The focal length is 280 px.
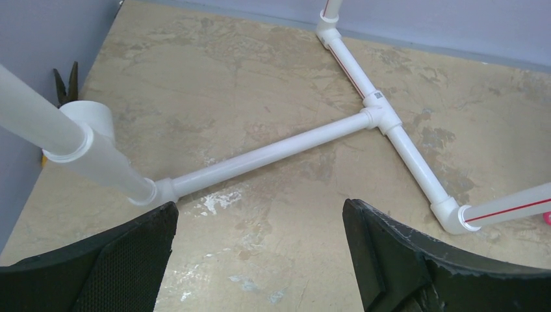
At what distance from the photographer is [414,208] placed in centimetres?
40.5

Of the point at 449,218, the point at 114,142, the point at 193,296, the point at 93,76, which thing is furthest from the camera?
the point at 93,76

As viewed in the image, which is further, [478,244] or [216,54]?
[216,54]

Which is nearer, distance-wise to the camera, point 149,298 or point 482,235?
point 149,298

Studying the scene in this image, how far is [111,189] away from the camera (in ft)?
1.199

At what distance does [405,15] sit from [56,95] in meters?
0.604

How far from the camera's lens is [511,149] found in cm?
47.0

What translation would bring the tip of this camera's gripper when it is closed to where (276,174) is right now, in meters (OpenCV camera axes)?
(0.003, -0.001, 0.253)

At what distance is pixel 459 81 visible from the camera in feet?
1.701

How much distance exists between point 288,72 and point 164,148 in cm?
23.9

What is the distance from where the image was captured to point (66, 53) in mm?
420

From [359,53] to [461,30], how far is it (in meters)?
0.213

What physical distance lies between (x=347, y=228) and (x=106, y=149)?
19.0cm

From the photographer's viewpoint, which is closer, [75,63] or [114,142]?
[114,142]

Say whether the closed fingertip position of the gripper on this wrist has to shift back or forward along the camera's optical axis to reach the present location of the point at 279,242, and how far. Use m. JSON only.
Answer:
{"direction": "forward", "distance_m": 0.216}

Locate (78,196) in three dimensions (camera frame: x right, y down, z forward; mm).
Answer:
(-260, 49, 357)

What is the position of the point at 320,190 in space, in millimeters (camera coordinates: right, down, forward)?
(58, 45, 399)

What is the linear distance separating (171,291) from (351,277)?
22.3cm

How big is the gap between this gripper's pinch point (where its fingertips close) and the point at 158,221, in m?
0.054

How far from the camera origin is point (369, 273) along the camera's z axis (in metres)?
0.111

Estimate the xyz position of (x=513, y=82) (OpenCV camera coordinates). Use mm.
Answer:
(453, -146, 535)

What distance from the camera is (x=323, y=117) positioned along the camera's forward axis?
1.472ft

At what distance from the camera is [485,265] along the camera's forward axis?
6.5 centimetres

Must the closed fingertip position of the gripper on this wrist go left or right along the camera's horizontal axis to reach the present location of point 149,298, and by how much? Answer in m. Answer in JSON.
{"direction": "left", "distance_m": 0.044}

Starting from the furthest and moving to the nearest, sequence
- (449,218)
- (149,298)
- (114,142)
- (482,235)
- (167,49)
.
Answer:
1. (167,49)
2. (482,235)
3. (449,218)
4. (114,142)
5. (149,298)

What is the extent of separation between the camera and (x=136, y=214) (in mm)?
357

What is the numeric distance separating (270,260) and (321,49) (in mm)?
374
